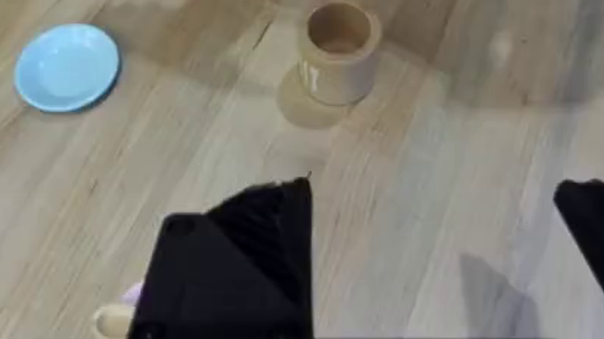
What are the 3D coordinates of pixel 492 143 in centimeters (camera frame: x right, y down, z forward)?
(13.9, -1.9, 38.9)

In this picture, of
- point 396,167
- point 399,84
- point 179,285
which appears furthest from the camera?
point 399,84

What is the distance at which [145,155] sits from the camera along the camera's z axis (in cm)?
39.6

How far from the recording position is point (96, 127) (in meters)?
0.406

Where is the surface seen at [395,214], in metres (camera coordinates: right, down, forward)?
(0.064, 0.031, 0.371)

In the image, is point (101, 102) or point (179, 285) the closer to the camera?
point (179, 285)

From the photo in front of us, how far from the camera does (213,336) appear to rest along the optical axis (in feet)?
0.339

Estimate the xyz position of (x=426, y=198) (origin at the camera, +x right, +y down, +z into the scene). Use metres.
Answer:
(0.087, 0.020, 0.375)

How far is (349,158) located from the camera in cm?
38.9

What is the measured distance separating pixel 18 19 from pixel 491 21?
0.390 metres

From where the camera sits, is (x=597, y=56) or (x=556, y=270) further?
(x=597, y=56)

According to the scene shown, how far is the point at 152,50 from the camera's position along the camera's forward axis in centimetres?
43.2

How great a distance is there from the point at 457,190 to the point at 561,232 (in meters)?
0.074

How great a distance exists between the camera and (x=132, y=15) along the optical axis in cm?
44.7

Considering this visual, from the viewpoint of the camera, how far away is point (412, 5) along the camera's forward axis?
0.440 metres

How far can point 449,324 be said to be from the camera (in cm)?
34.1

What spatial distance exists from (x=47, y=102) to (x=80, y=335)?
17.3 cm

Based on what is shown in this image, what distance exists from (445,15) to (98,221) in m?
0.311

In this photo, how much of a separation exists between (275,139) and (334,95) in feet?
0.178

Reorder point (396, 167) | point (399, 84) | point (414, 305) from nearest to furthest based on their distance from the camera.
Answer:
1. point (414, 305)
2. point (396, 167)
3. point (399, 84)

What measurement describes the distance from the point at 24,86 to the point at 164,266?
351mm

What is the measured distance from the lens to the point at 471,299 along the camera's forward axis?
0.347 m
